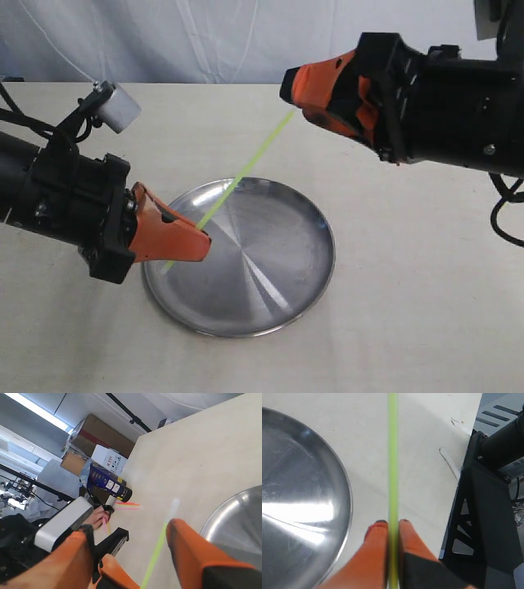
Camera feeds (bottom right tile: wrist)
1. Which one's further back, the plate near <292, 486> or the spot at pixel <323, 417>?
spot at pixel <323, 417>
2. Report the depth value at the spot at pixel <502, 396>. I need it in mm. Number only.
1507
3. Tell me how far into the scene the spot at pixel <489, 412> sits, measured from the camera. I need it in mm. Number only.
1624
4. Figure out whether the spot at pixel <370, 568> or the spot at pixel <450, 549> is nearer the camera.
spot at pixel <370, 568>
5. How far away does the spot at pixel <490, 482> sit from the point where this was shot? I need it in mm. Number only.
442
